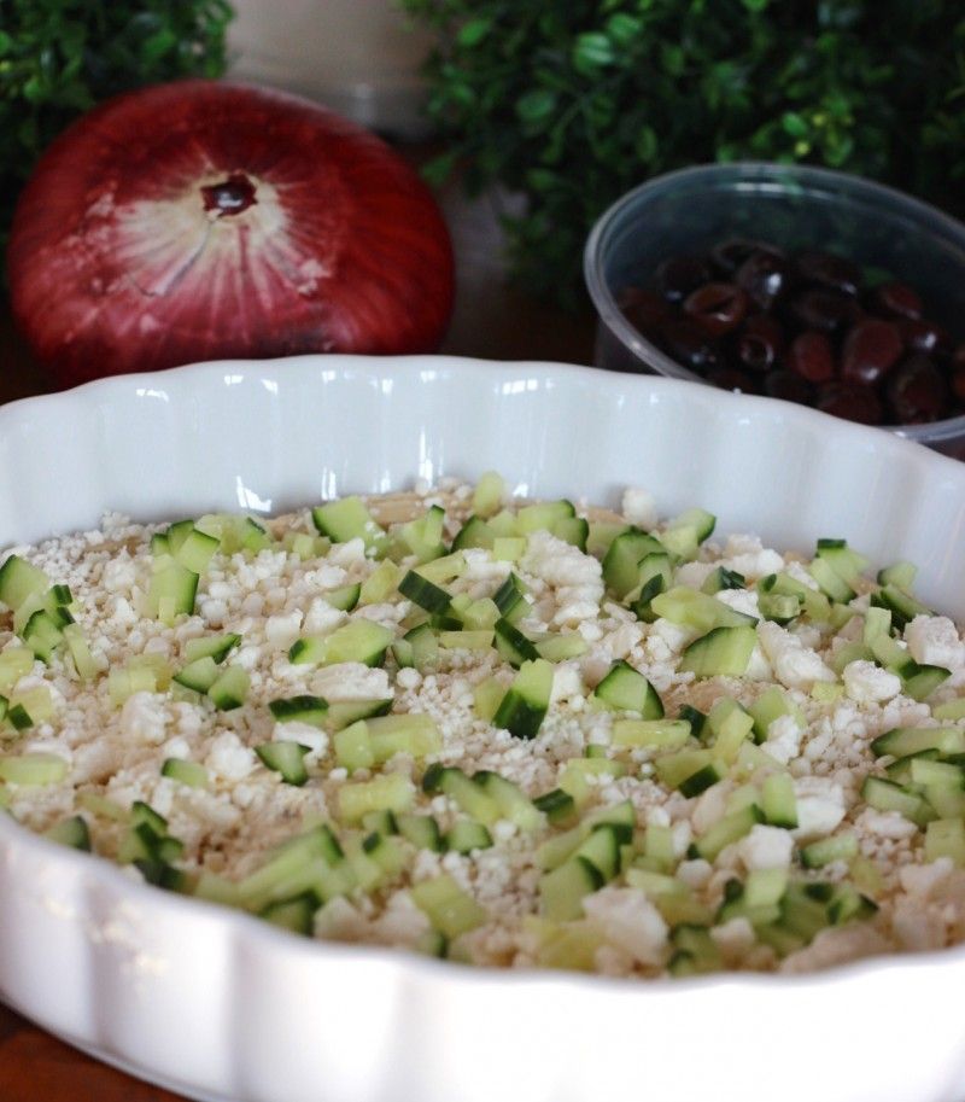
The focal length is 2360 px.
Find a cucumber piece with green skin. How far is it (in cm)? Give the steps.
Position in the image: (344, 645)
Edges: (288, 654), (393, 637)
Size in the image = √((393 − 288)² + (654 − 637)²) = 106 px
True size ≈ 2.1 cm
Depth = focal length × true size / size in the image = 2360 × 2.1 / 106 = 46.8 cm
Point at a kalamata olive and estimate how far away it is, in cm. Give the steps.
Position in the image: (870, 351)
Edges: (849, 382), (890, 321)
Size in the image = √((890 − 849)² + (382 − 321)²) = 73 px
True size ≈ 1.7 cm
Depth = focal length × true size / size in the image = 2360 × 1.7 / 73 = 55.0 cm
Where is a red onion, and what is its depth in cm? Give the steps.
Position in the image: (222, 237)
Edges: (12, 237), (446, 237)
Size in the image = 446 − 12 = 434 px
True size ≈ 10.0 cm
Depth = focal length × true size / size in the image = 2360 × 10.0 / 434 = 54.4 cm
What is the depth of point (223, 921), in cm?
38.2
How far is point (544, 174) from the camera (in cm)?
61.5
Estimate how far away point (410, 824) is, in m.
0.422
